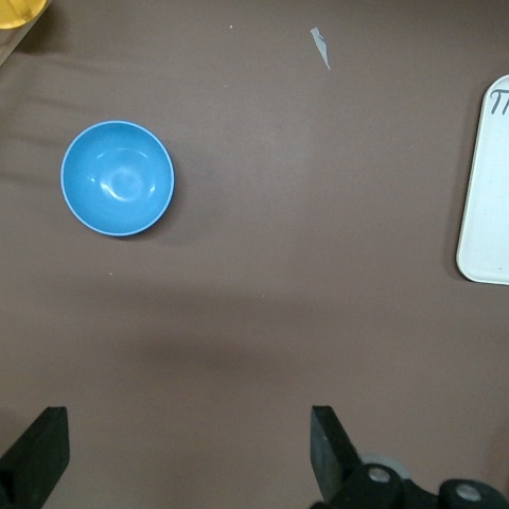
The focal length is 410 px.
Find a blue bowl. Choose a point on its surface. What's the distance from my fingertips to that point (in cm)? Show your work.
Where the fingertips would meet: at (190, 414), depth ≈ 16.4 cm
Blue bowl: at (118, 177), depth ≈ 52.3 cm
Forward = object depth - fingertip depth = 52.3 - 16.4 = 35.9 cm
Right of the fingertips ≈ -11.5 cm
Down from the fingertips ≈ -16.6 cm
Distance = √(forward² + right² + down²) = √(35.9² + (-11.5)² + (-16.6)²) = 41.2 cm
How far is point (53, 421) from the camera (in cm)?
13.7
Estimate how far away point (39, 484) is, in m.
0.126
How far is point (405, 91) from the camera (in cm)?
52.1
